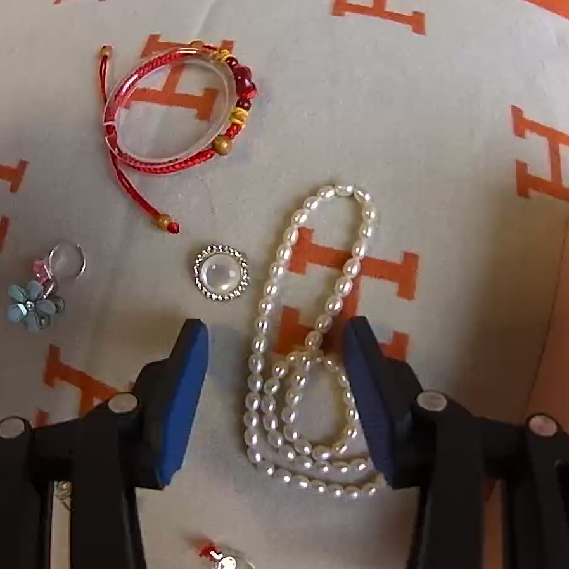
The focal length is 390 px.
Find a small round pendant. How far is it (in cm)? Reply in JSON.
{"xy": [221, 266], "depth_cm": 13.4}
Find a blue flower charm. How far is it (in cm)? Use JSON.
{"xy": [27, 308], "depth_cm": 12.4}
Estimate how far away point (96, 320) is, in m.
0.13
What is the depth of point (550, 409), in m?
0.10
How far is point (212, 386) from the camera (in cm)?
12.5
